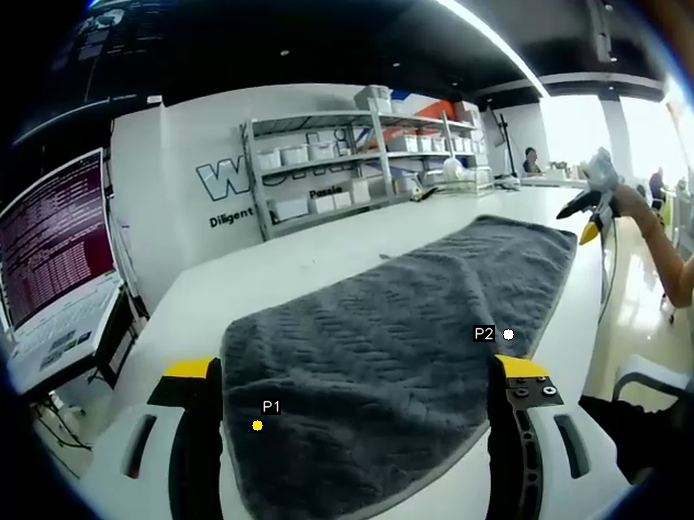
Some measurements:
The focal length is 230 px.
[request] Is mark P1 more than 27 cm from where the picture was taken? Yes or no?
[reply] No
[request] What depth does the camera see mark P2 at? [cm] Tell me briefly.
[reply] Approximately 19 cm.
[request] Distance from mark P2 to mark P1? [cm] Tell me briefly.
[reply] 26 cm or so.
